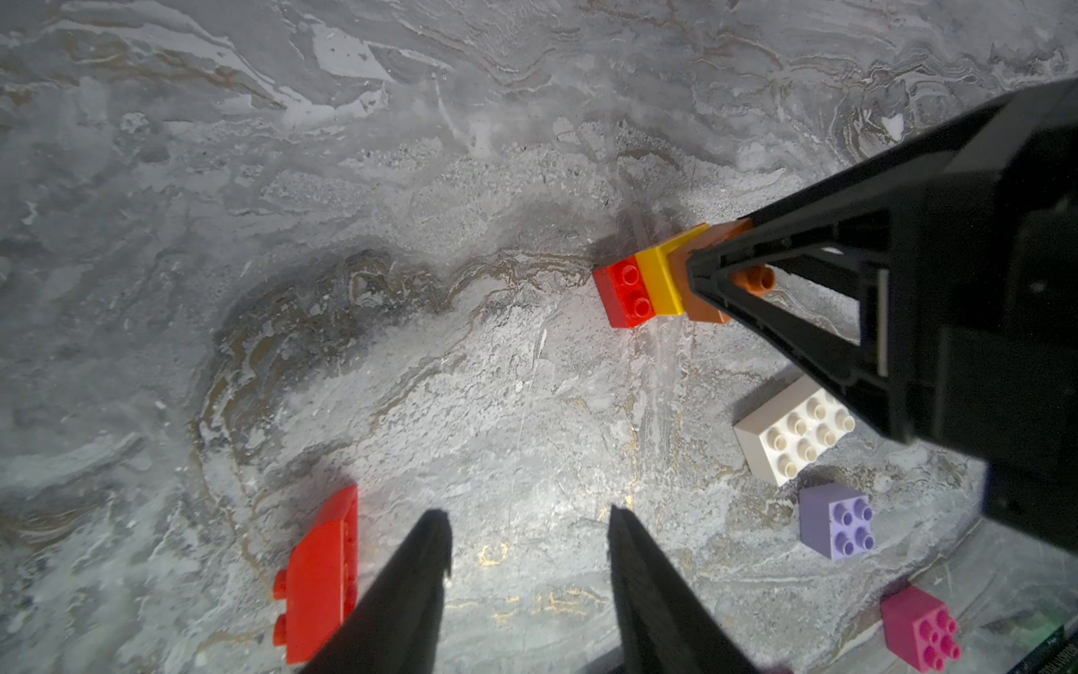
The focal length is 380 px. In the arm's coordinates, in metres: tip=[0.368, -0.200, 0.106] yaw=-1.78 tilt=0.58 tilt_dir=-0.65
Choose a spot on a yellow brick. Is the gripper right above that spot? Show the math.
Yellow brick: at (653, 263)
Where the gripper would land: (479, 439)
Offset right in the picture ≈ 0.075 m
Offset up in the picture ≈ 0.079 m
Picture right, in the arm's axes = (cos(yaw), sin(yaw)) = (cos(-1.78), sin(-1.78)) = (-0.208, -0.978)
Picture up, in the arm's axes = (-sin(yaw), cos(yaw)) = (0.978, -0.208)
Move = offset right * picture right + offset up * picture up = 0.075 * (-0.208, -0.978) + 0.079 * (0.978, -0.208) = (0.062, -0.090) m
Target = tip + move = (0.368, -0.200) + (0.062, -0.090) = (0.430, -0.290) m
Length of the move = sqrt(0.062^2 + (-0.090)^2) = 0.109 m
Lined up (within 0.02 m)? 0.109 >= 0.02, so no
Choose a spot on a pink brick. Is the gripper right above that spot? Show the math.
Pink brick: at (918, 623)
Where the gripper would land: (479, 439)
Offset right in the picture ≈ 0.274 m
Offset up in the picture ≈ -0.122 m
Picture right, in the arm's axes = (cos(yaw), sin(yaw)) = (cos(-1.78), sin(-1.78)) = (-0.208, -0.978)
Picture up, in the arm's axes = (-sin(yaw), cos(yaw)) = (0.978, -0.208)
Move = offset right * picture right + offset up * picture up = 0.274 * (-0.208, -0.978) + (-0.122) * (0.978, -0.208) = (-0.176, -0.243) m
Target = tip + move = (0.368, -0.200) + (-0.176, -0.243) = (0.192, -0.443) m
Length of the move = sqrt((-0.176)^2 + (-0.243)^2) = 0.300 m
Lined up (within 0.02 m)? 0.300 >= 0.02, so no
